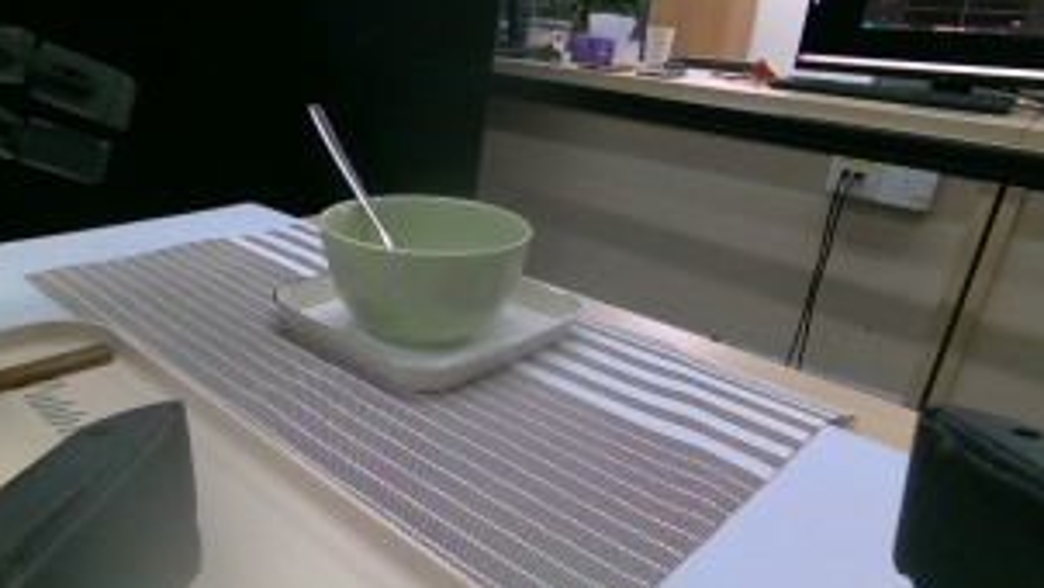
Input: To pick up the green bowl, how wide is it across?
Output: 10.3 centimetres
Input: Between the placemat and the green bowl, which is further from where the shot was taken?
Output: The green bowl
